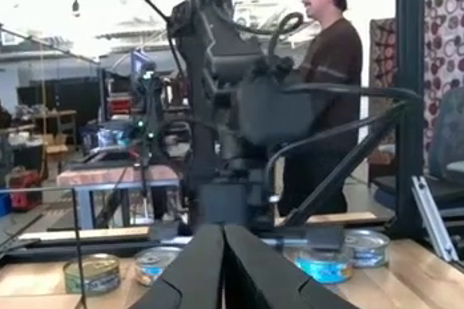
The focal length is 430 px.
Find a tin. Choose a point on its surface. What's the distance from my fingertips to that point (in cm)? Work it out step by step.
Where the fingertips would meet: at (226, 246), depth ≈ 11.0 cm
Tin: at (154, 259), depth ≈ 67.2 cm
Ahead = object depth - fingertip depth = 67.2 - 11.0 = 56.2 cm
Right of the fingertips ≈ -5.9 cm
Down from the fingertips ≈ 11.8 cm
Distance = √(ahead² + right² + down²) = √(56.2² + (-5.9)² + 11.8²) = 57.7 cm
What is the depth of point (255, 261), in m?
0.083
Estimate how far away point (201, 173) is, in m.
0.711
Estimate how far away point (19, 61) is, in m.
4.574
